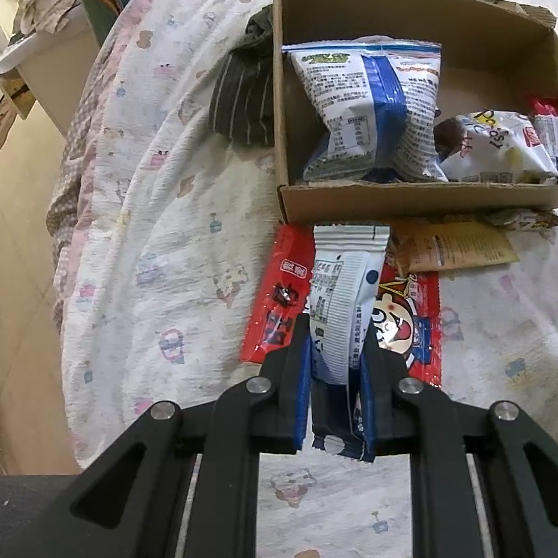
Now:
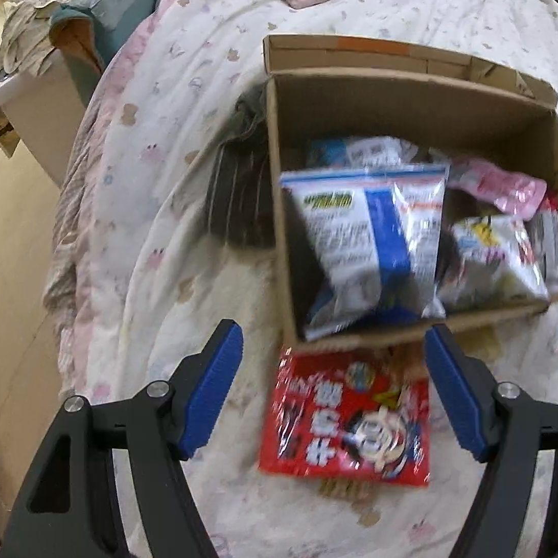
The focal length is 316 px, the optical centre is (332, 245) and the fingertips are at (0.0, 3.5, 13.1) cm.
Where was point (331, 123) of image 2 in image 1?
[334, 29]
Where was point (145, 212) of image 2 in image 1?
[153, 122]
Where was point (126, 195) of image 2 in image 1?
[137, 106]
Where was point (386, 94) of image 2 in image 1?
out of view
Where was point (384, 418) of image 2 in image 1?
[388, 306]
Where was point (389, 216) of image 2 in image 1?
[385, 74]
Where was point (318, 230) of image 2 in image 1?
[314, 78]
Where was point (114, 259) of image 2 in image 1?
[119, 163]
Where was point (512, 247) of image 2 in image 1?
[517, 132]
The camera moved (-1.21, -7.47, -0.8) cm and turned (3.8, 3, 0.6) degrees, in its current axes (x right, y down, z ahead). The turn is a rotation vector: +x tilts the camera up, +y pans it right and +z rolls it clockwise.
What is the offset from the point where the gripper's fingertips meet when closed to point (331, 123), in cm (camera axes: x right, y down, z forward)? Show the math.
In image 1: (334, 29)
Lens distortion: too large to triangulate
Estimated depth ≈ 25.8 cm
Right of the camera ≈ -0.1 cm
Down from the camera ≈ -10.5 cm
From the fingertips = (right, down, depth) − fingertips = (-0.1, -10.5, 25.8) − (0.0, 3.5, 13.1) = (-0.1, -14.0, 12.7) cm
Would closing now pinch that exact spot? no
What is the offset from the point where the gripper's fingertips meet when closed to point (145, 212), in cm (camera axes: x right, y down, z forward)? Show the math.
In image 1: (153, 122)
Lens distortion: too large to triangulate
Estimated depth ≈ 27.5 cm
Right of the camera ≈ -18.7 cm
Down from the camera ≈ -3.4 cm
From the fingertips = (right, down, depth) − fingertips = (-18.7, -3.4, 27.5) − (0.0, 3.5, 13.1) = (-18.7, -6.9, 14.4) cm
Would closing now pinch that exact spot? no
